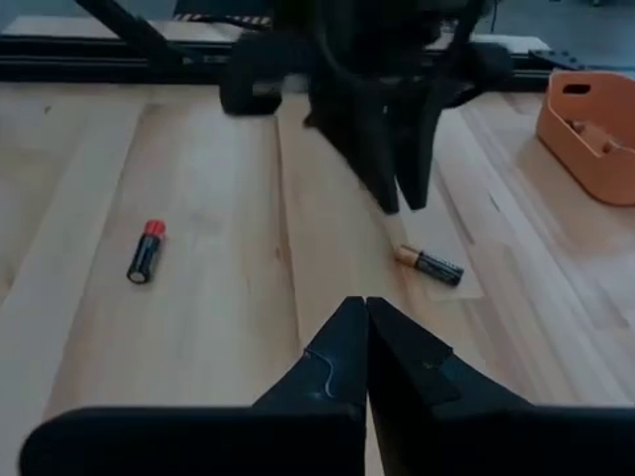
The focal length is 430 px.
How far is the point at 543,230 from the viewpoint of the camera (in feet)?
1.168

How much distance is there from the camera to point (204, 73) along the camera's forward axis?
47.6cm

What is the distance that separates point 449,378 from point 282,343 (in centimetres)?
21.0

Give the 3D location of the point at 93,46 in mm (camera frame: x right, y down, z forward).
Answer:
(-248, -211, 473)

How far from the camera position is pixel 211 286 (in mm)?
290

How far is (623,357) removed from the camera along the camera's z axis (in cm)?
27.5

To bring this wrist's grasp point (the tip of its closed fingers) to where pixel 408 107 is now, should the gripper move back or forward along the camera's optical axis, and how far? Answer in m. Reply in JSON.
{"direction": "forward", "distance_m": 0.146}

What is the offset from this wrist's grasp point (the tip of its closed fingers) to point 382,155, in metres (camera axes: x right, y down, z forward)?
(0.026, -0.066, 0.133)

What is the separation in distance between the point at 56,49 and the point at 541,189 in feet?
1.726

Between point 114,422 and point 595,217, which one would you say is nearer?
point 114,422

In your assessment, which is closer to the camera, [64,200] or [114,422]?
[114,422]

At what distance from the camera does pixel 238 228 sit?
13.01 inches

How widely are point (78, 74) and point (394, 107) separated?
37.5 centimetres

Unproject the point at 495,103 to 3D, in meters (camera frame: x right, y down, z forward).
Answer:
(0.212, -0.160, 0.510)

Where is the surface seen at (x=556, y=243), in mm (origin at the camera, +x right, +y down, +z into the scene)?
(194, 5, 346)

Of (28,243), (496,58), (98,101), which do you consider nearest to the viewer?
(496,58)

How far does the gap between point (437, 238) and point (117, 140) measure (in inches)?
11.78

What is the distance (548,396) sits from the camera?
253 mm

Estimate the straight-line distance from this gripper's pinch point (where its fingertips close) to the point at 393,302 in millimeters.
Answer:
189

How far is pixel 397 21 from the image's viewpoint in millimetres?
238

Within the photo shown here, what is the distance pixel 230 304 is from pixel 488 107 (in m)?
0.390

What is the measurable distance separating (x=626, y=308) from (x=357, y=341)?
0.315 meters

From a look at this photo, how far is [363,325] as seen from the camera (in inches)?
3.34

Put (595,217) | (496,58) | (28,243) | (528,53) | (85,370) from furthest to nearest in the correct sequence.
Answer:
(528,53), (595,217), (28,243), (496,58), (85,370)

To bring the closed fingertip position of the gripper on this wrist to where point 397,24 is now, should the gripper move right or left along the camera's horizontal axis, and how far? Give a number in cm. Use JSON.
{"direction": "right", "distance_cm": 3.4}

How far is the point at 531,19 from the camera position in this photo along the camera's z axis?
3337 mm

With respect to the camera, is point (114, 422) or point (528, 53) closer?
point (114, 422)
